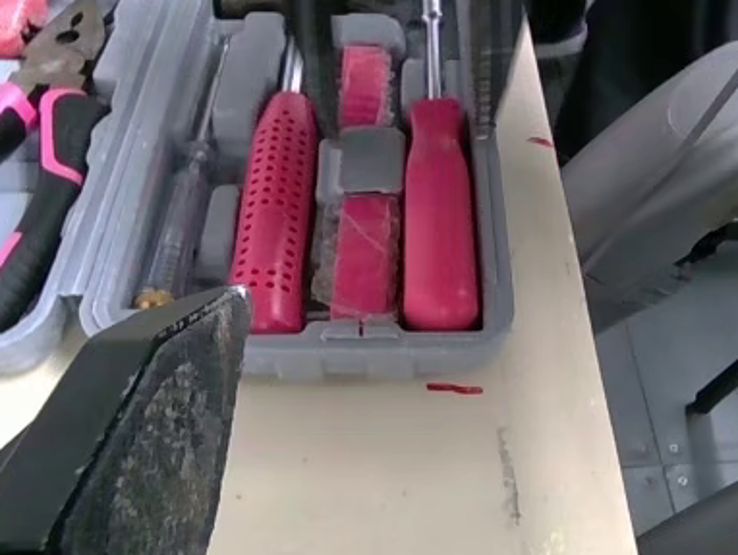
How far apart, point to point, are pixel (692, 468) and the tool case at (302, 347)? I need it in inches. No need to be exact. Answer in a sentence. Pixel (692, 468) and the tool case at (302, 347) sit about 31 inches from each other.
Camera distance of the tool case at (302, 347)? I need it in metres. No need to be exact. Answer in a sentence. Looking through the camera, the tool case at (302, 347) is about 0.20 metres away.
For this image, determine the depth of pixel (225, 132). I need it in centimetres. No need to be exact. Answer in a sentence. Pixel (225, 132) appears at a camera distance of 26 centimetres.
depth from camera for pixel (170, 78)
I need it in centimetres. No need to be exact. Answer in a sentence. Measured from the camera, pixel (170, 78) is 27 centimetres away.
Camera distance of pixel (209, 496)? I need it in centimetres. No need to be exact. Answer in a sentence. In camera coordinates, pixel (209, 496) has a depth of 9 centimetres.
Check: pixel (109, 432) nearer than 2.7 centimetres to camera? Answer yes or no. No.
